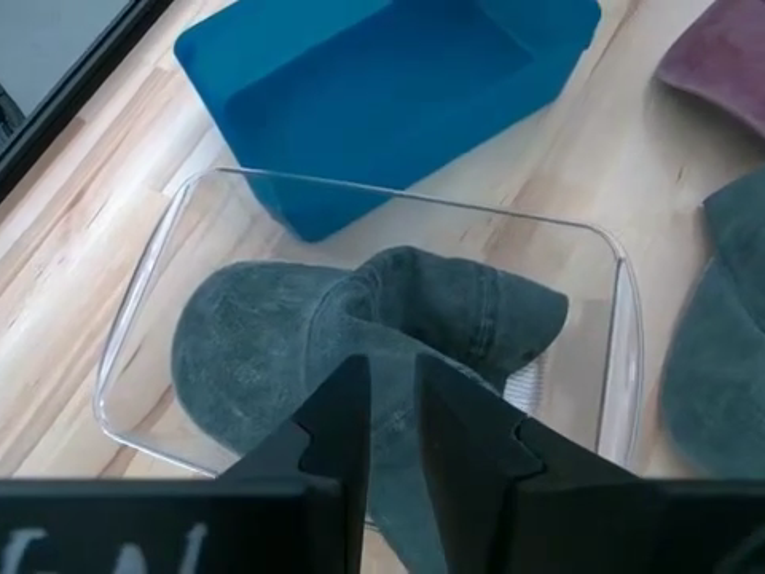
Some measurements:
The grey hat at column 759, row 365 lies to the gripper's right.
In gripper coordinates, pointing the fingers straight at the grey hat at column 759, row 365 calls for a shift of 0.21 m to the right and 0.07 m down.
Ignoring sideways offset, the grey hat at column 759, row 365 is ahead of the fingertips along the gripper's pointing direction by 0.14 m.
